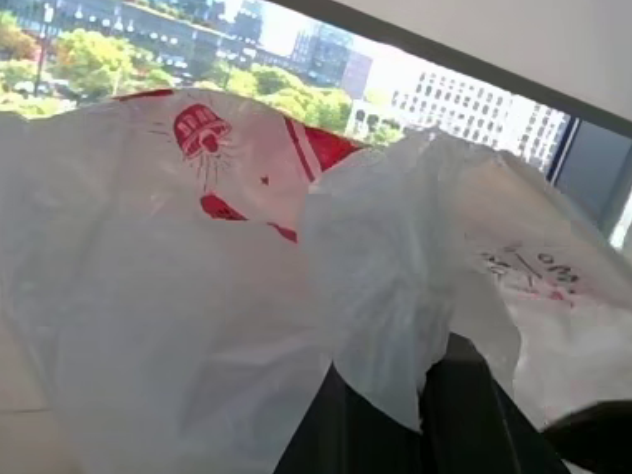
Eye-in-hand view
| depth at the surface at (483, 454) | 6 cm |
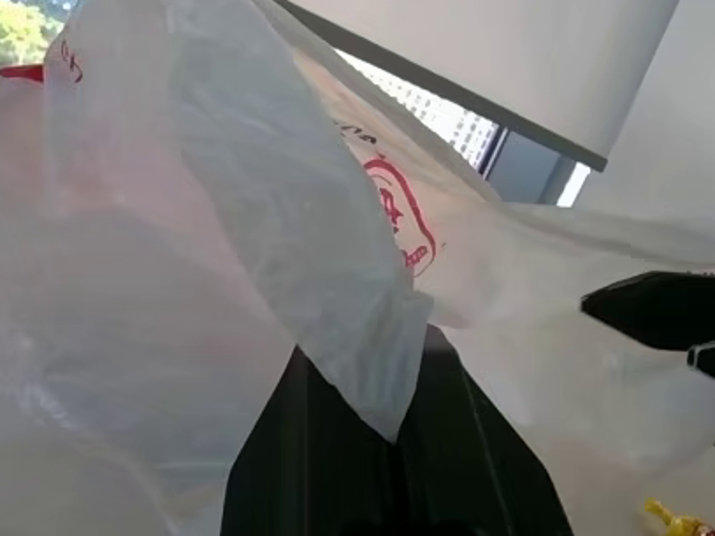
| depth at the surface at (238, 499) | 6 cm |
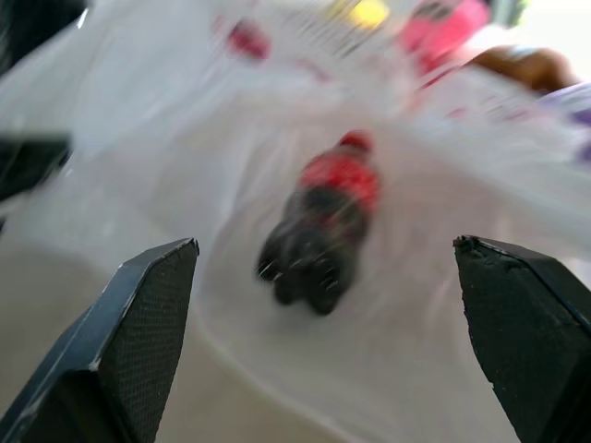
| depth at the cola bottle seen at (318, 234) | 18 cm |
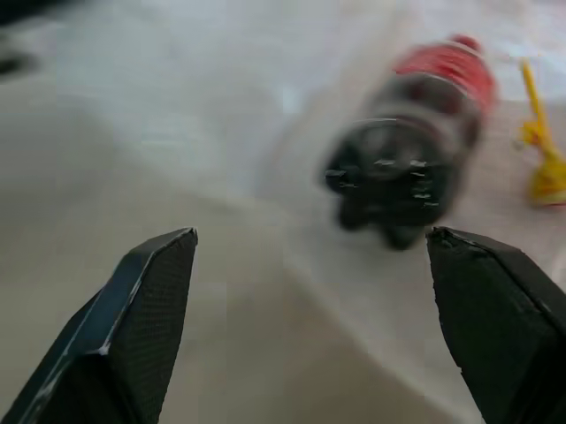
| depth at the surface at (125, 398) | 6 cm |
